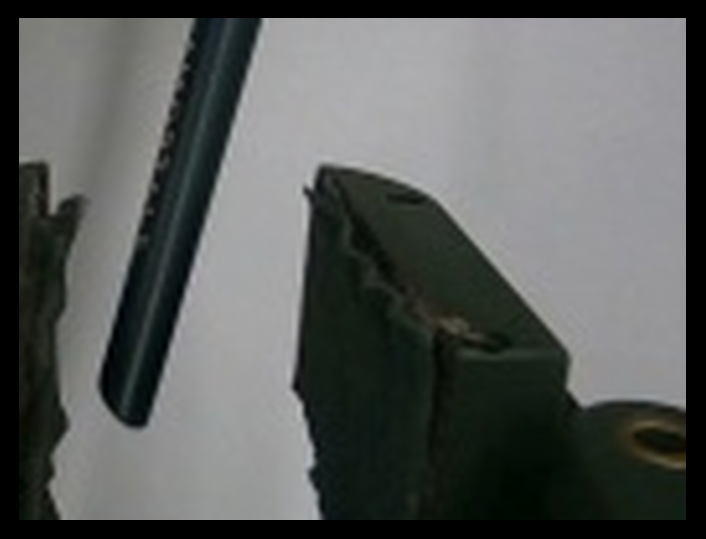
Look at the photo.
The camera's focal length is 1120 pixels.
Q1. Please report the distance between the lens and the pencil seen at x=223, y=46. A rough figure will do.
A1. Along the camera's viewing axis, the pencil seen at x=223, y=46 is 4 in out.

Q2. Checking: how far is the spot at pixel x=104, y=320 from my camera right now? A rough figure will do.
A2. The distance from the camera to the spot at pixel x=104, y=320 is 7 in.

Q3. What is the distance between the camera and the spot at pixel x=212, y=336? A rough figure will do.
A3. The z-distance from the camera to the spot at pixel x=212, y=336 is 7 in.

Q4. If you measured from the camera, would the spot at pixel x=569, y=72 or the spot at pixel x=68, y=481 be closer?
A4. Between the spot at pixel x=569, y=72 and the spot at pixel x=68, y=481, the one closer to the camera is the spot at pixel x=68, y=481.

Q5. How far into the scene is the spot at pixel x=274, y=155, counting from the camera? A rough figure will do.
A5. The z-distance from the camera to the spot at pixel x=274, y=155 is 8 in.

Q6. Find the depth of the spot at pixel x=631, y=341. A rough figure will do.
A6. The camera is separated from the spot at pixel x=631, y=341 by 8 in.

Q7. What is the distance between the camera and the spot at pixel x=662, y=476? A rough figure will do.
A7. The spot at pixel x=662, y=476 appears at a camera distance of 3 in.

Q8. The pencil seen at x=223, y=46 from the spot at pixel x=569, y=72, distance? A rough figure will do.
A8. The actual distance between the pencil seen at x=223, y=46 and the spot at pixel x=569, y=72 is close to 5 in.

